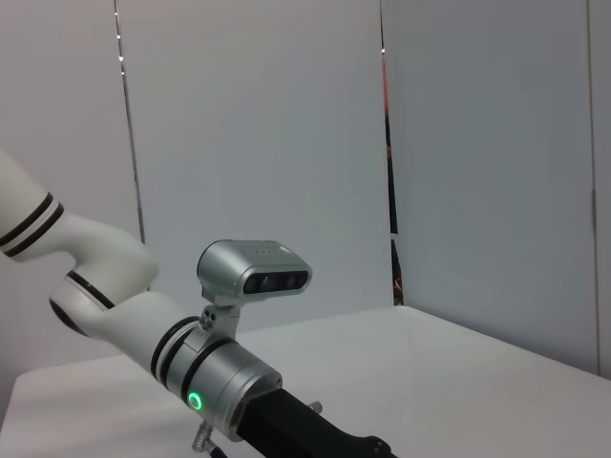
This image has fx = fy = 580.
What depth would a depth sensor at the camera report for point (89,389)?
Maybe 68.6 cm.
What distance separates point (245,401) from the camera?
Somewhere near 38.6 cm.
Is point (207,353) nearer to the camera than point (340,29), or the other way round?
Point (207,353) is nearer the lens.
